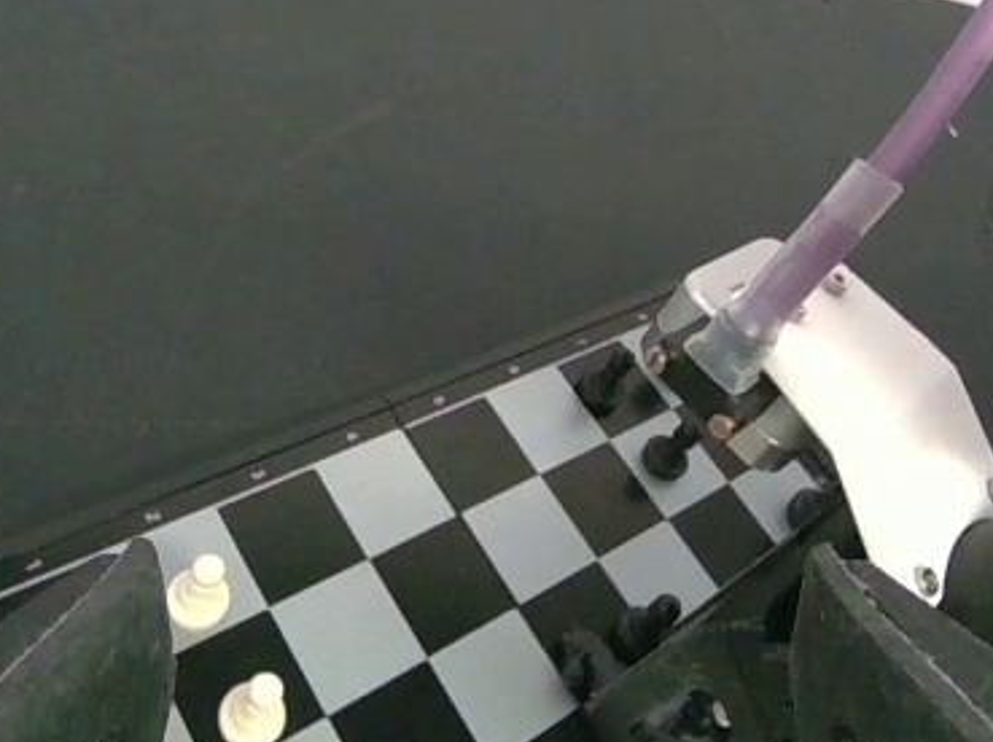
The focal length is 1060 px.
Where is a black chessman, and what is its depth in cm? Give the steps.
Pixel: (633, 633)
Opposite edges: (615, 655), (672, 598)
Size in pixels = sqrt((672 - 615)^2 + (655 - 598)^2) = 81 px
Actual size ≈ 2.3 cm
Distance from the camera = focal length * actual size / size in pixels = 1060 * 2.3 / 81 = 30.1 cm
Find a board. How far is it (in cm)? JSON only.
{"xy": [413, 552], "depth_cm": 30.0}
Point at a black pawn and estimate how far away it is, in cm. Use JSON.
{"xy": [666, 452], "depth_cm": 34.5}
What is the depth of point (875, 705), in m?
0.08
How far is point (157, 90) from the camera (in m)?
0.41
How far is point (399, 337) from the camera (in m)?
0.37
